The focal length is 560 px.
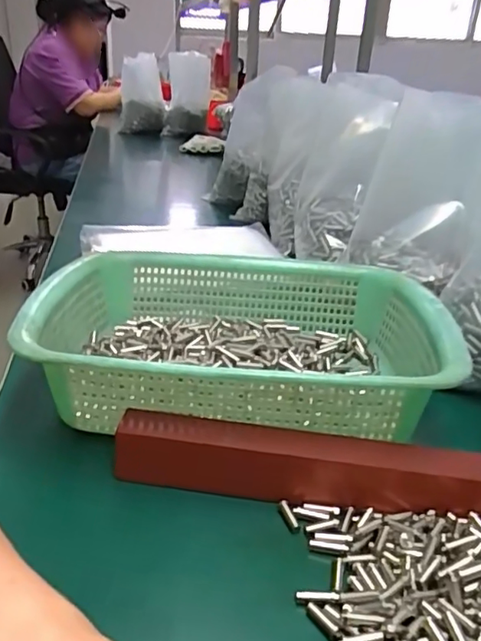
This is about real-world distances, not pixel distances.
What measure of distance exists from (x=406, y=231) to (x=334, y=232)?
0.14m

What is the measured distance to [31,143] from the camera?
89.01 inches

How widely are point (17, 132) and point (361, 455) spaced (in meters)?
2.32

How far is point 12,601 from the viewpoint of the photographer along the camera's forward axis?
18.2cm

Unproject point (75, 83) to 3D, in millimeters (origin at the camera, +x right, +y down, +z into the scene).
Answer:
(-667, -957, 2285)

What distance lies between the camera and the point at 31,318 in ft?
1.22

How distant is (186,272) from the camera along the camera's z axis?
0.52 meters

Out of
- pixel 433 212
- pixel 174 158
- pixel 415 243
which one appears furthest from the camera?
pixel 174 158

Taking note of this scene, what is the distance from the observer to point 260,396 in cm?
34.1

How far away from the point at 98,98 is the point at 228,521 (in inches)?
90.24

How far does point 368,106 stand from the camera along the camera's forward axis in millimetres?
661

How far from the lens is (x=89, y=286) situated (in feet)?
1.56

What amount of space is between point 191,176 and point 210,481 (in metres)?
1.30

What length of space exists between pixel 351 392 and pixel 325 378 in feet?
0.09

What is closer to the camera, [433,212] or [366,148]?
[433,212]

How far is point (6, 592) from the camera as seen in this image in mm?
185

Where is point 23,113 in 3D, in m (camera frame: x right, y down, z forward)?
(-0.858, -0.815, 2.229)

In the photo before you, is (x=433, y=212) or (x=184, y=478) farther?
(x=433, y=212)

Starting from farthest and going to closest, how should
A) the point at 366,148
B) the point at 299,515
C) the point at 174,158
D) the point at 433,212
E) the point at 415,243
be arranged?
the point at 174,158 → the point at 366,148 → the point at 415,243 → the point at 433,212 → the point at 299,515

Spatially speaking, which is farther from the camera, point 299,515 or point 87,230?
point 87,230

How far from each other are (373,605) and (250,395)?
0.13m

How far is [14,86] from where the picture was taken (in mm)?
2203

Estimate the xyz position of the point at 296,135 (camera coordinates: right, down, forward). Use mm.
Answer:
(79, -259, 796)
